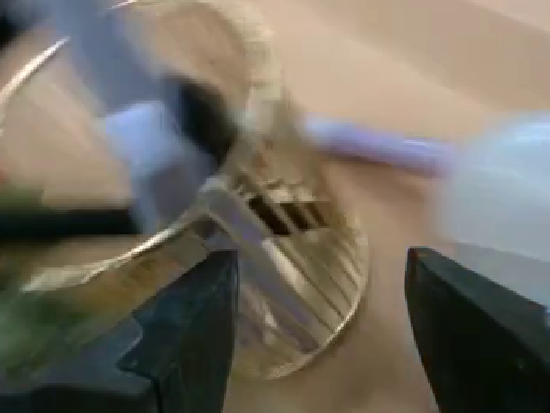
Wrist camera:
Can you tell how much farther the camera is from the surface at column 273, row 41 than from the surface at column 399, row 144?
(A) 0.059 metres
(B) 0.037 metres
(C) 0.148 metres
(D) 0.093 metres
(A) 0.059 metres
Guess how far the surface at column 387, row 165 is from the lens.
(A) 0.205 metres
(B) 0.414 metres
(C) 0.101 metres
(A) 0.205 metres
i need the depth for the surface at column 377, row 200
(A) 0.054 metres
(B) 0.199 metres
(C) 0.104 metres
(D) 0.382 metres
(B) 0.199 metres
Which lies at a shorter distance from the camera: the surface at column 429, row 98 or the surface at column 463, row 396?
(A) the surface at column 429, row 98
(B) the surface at column 463, row 396
(B) the surface at column 463, row 396
What's the z-distance of the surface at column 544, row 169 from the camera?
(A) 0.091 metres
(B) 0.139 metres
(B) 0.139 metres
